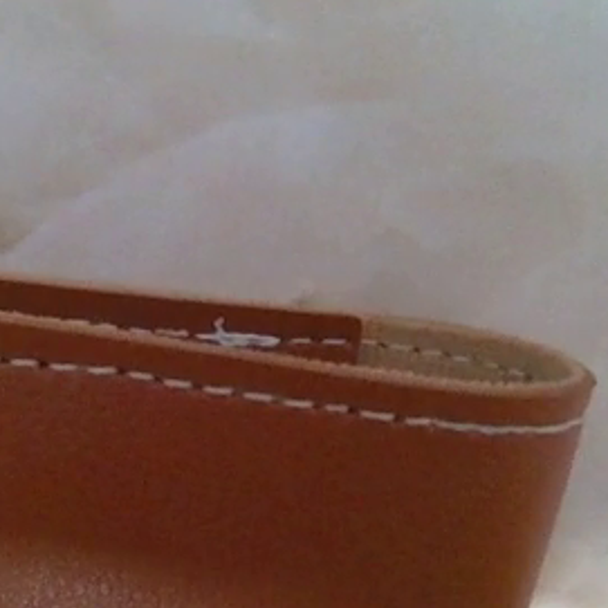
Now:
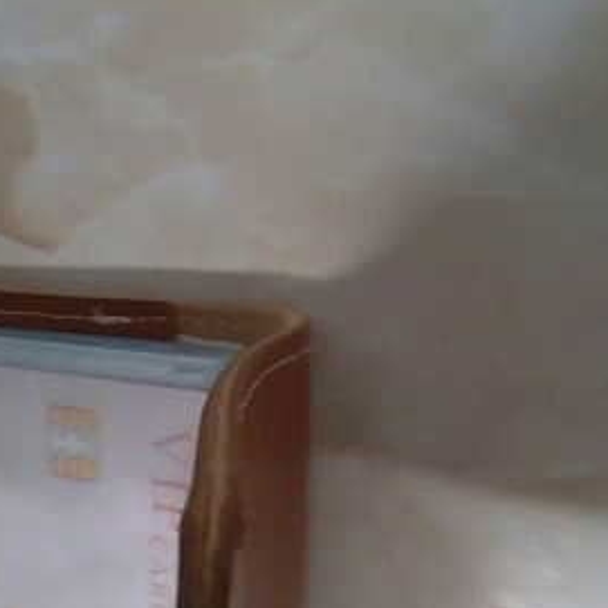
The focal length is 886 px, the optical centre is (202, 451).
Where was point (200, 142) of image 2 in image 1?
[293, 75]
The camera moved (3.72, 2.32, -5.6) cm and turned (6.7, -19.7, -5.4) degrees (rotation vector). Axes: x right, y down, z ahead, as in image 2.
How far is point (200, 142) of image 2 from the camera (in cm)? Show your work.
In image 1: (293, 75)
Lens distortion: small
Without the rotation = (293, 75) rotated by (-6.7, 19.7, 5.4) degrees = (648, 186)
Parallax in x = 648 − 200 = 448 px
Pixels from centre = 648 − 202 = 446 px
Depth = (focal length × move right − pixels from centre × move ahead) ÷ parallax = (886 × 3.72 − 446 × (-5.6)) ÷ 448 = (3295.92 − (-2497.6)) ÷ 448 = 5793.52 ÷ 448 = 12.9 cm
